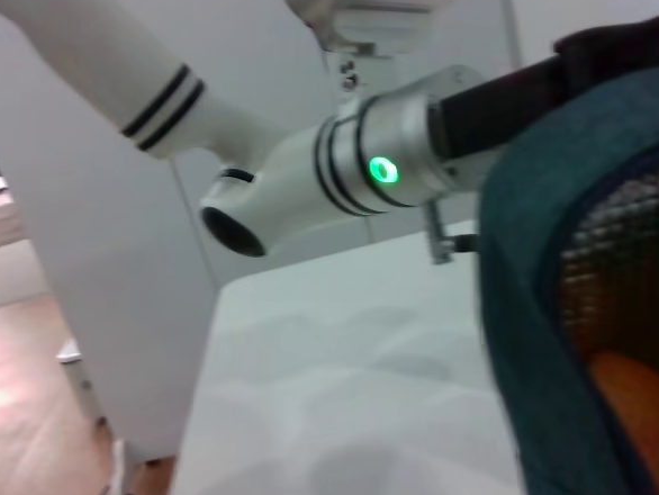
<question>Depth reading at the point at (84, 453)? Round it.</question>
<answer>about 174 centimeters</answer>
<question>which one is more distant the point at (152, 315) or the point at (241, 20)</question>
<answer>the point at (152, 315)</answer>
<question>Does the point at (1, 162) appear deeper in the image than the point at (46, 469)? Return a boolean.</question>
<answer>false</answer>
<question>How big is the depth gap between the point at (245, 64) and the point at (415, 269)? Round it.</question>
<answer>about 51 centimeters</answer>
